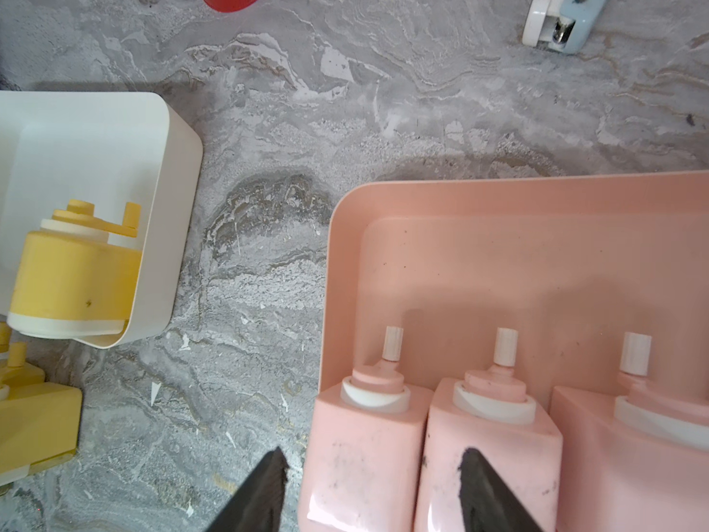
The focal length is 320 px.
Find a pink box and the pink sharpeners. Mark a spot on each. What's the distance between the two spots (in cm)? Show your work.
Pink box: pixel (581, 240), depth ≈ 19.5 cm
Pink sharpeners: pixel (361, 461), depth ≈ 14.2 cm
Difference in the image plane ≈ 16.3 cm
Depth difference = 19.5 − 14.2 = 5.3 cm
Distance = √(difference in the image plane² + depth difference²) = √(16.3² + 5.3²) = 17.1 cm
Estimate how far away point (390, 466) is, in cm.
13.9
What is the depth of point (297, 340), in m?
0.244
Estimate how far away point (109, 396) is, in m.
0.290
